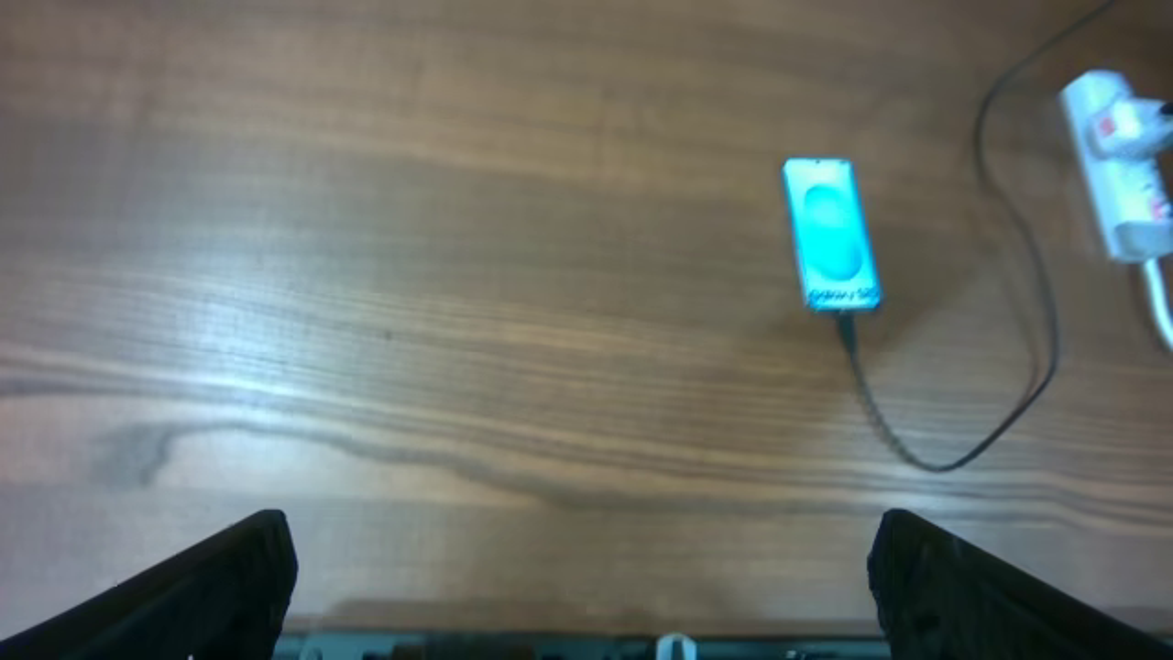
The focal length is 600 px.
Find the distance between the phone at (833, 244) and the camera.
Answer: 52.6 centimeters
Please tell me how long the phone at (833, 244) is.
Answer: 14.8 centimeters
